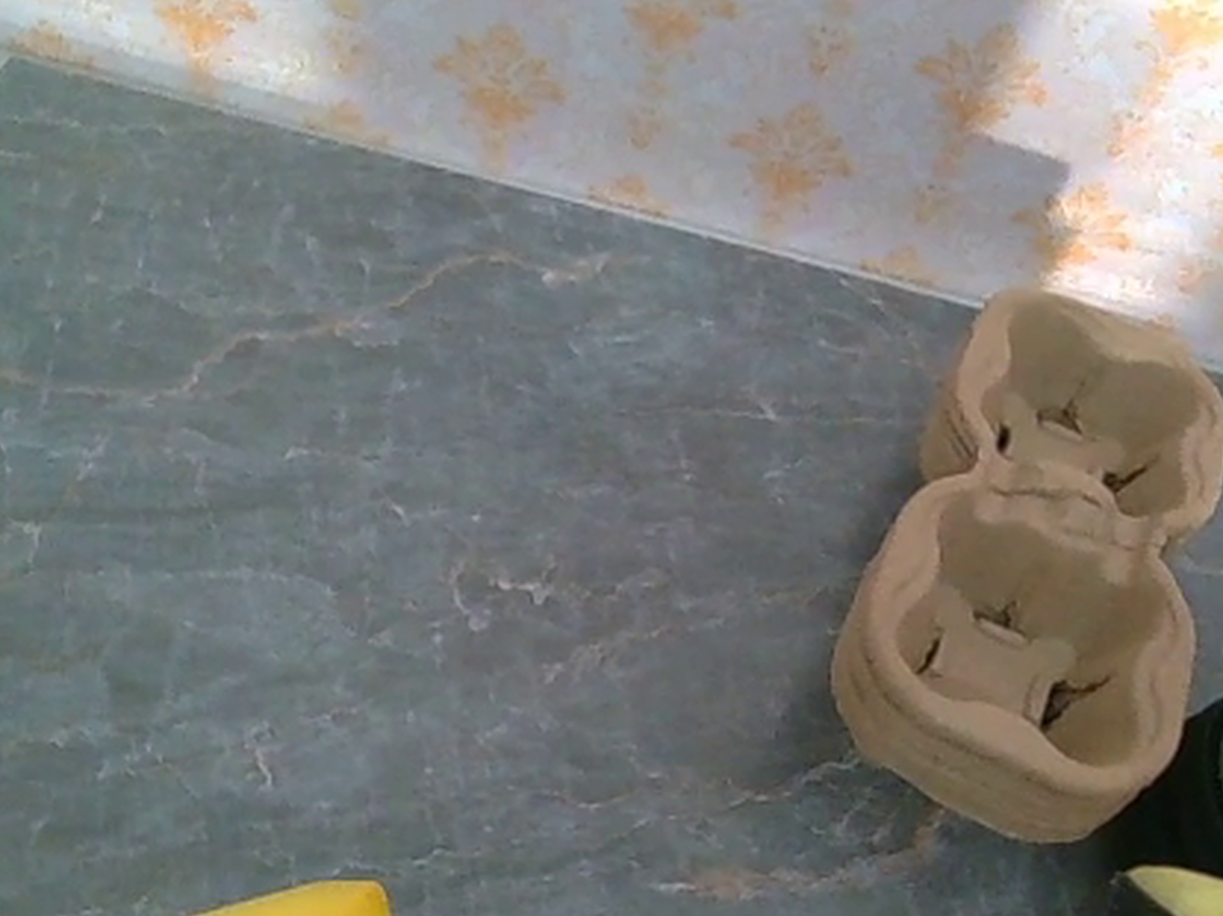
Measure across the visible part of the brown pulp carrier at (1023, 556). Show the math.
Real size ≈ 10.4 cm
Edges: (906, 505), (1195, 631)
Size in the image = √((1195 - 906)² + (631 - 505)²) = 315 px
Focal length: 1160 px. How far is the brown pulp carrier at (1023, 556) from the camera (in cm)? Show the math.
Distance from the camera = focal length × real size / size in the image = 1160 × 10.4 / 315 = 38.3 cm
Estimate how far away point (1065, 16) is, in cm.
48.8
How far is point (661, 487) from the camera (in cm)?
46.7
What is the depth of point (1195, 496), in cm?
42.2
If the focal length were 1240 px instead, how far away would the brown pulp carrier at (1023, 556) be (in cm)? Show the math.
Distance from the camera = focal length × real size / size in the image = 1240 × 10.4 / 315 = 40.9 cm
